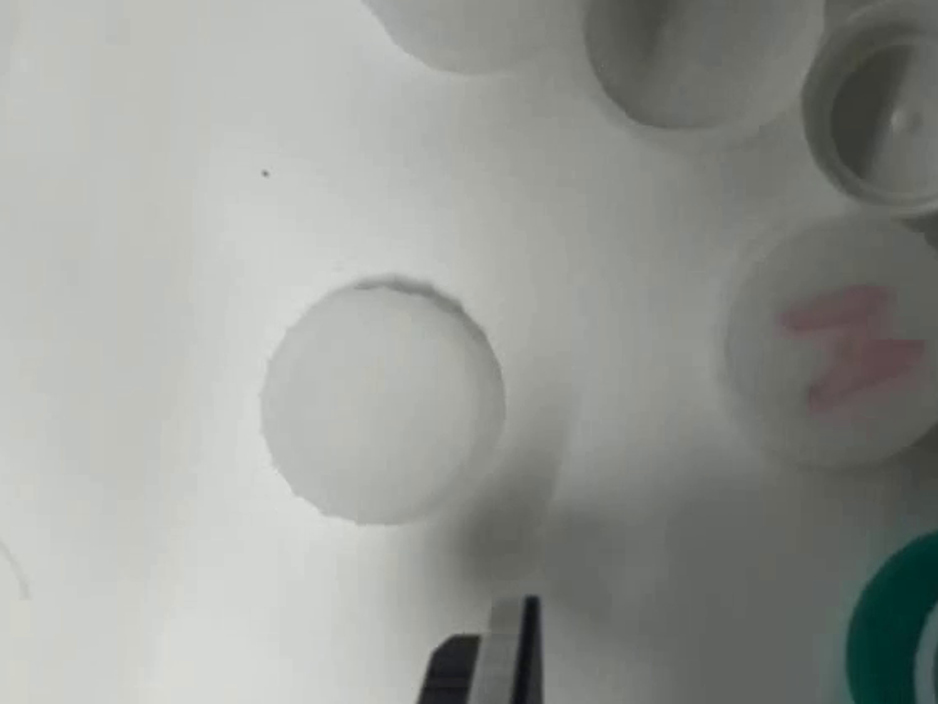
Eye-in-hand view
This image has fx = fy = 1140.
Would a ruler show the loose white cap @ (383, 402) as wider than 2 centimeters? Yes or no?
Yes
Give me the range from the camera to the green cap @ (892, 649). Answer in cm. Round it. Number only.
18
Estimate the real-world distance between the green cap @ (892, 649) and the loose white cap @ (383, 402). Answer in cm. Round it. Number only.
9
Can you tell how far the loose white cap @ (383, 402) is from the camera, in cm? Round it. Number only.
19
